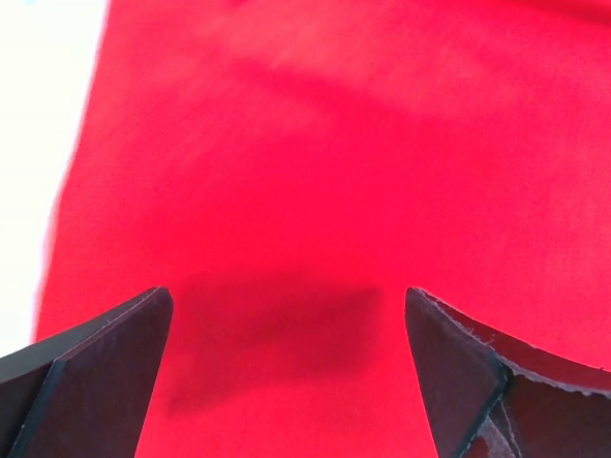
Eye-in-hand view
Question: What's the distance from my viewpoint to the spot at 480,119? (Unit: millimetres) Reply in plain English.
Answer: From the lens, the spot at 480,119 is about 175 millimetres away.

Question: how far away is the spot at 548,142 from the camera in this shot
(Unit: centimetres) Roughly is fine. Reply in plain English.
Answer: The distance from the camera to the spot at 548,142 is 18 centimetres.

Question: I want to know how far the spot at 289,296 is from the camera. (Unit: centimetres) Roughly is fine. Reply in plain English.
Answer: The camera sees the spot at 289,296 at a depth of 17 centimetres.

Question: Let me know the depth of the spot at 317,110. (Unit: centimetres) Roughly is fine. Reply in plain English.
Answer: In camera coordinates, the spot at 317,110 has a depth of 17 centimetres.

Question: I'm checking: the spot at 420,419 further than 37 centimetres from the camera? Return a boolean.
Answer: False

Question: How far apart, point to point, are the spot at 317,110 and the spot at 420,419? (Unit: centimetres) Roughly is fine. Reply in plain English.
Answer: distance from the spot at 317,110 to the spot at 420,419 is roughly 14 centimetres

